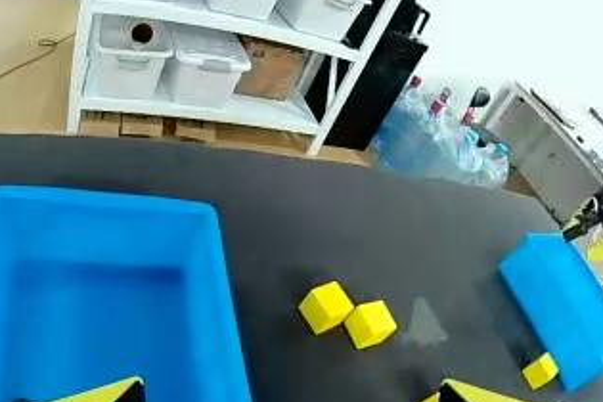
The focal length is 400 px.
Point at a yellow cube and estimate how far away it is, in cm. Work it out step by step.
Location: (324, 307)
Edge pixels: (307, 319), (345, 293)
Span in the image = sqrt((345 - 307)^2 + (319 - 293)^2) = 46 px
True span: about 3.9 cm
Depth = focal length * true span / span in the image = 400 * 3.9 / 46 = 33.9 cm
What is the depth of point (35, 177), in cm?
32.1
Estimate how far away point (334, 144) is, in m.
2.014
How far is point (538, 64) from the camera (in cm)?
235.0
